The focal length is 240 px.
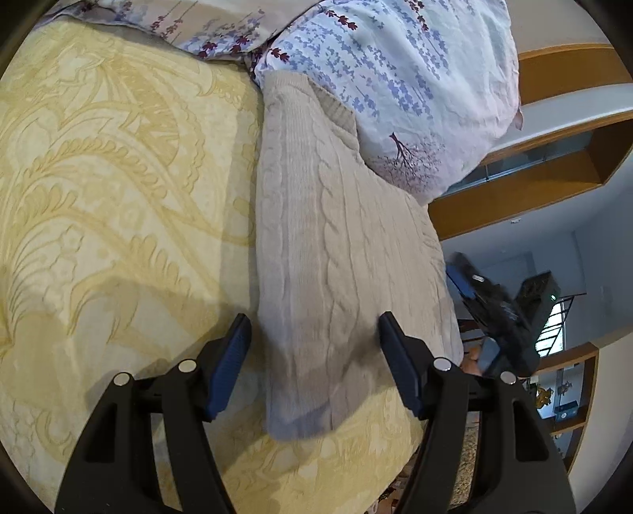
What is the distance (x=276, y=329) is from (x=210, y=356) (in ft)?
0.111

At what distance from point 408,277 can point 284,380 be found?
132 millimetres

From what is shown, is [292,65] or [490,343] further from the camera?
[490,343]

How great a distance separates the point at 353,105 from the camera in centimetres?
19.7

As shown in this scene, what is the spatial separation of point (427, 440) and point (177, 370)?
0.081 metres

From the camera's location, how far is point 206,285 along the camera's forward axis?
107 millimetres

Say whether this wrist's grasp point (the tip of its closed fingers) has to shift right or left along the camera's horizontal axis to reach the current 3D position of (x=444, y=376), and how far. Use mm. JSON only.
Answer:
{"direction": "right", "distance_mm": 44}

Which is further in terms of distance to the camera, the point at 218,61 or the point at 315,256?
the point at 218,61

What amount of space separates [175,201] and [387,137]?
22.9cm

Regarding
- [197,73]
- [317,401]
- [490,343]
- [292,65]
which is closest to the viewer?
[317,401]

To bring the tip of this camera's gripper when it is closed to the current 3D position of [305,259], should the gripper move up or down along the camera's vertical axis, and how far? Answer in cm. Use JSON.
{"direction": "up", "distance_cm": 3.4}

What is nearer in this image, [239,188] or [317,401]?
[317,401]

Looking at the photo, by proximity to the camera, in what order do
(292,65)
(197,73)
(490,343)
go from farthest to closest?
(490,343), (292,65), (197,73)

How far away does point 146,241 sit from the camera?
88 mm

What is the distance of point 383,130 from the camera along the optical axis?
0.753ft

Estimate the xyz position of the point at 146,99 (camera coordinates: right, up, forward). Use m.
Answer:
(-0.099, 0.093, 0.093)

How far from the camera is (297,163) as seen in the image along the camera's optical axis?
0.127 m

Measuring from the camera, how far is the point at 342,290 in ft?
0.375

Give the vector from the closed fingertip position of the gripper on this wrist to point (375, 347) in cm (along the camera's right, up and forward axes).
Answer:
(3.3, -1.4, -0.6)

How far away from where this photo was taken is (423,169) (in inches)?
11.60

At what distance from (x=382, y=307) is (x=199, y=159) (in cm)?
13.7

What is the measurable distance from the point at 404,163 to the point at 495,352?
0.854 feet

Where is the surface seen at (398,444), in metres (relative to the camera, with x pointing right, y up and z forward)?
(0.092, -0.206, 0.198)

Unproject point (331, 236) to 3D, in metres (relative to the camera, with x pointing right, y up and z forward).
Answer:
(0.008, 0.011, 0.121)

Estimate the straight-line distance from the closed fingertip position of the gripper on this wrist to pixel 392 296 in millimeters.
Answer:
56

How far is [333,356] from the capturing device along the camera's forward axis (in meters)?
0.105

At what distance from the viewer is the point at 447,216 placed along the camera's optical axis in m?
1.525
